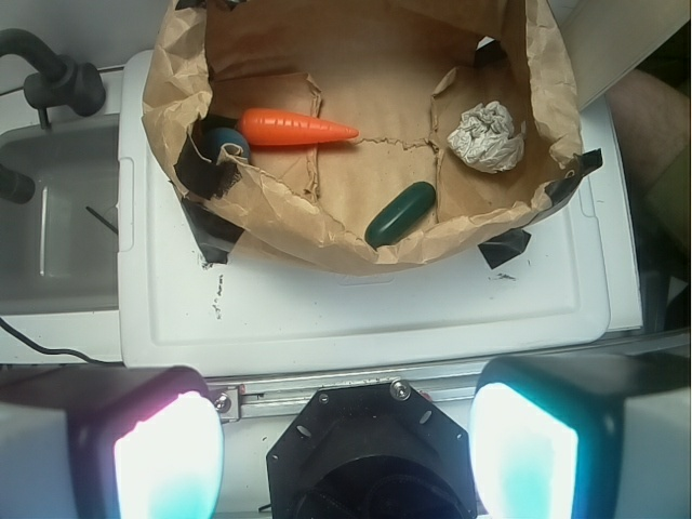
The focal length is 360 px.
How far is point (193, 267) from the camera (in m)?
0.30
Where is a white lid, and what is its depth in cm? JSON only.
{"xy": [357, 307], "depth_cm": 29.5}
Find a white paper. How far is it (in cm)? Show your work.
Position in the image: (487, 135)
Endpoints: (465, 163), (511, 117)
Apparent span = √((511 - 465)² + (163 - 117)²) = 65 px
Real span ≈ 4.7 cm
Depth = focal length · real span / apparent span = 360 · 4.7 / 65 = 26.0 cm
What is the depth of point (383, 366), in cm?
29.3
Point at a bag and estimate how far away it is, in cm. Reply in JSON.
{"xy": [315, 233], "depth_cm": 17.2}
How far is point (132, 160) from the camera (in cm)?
31.4
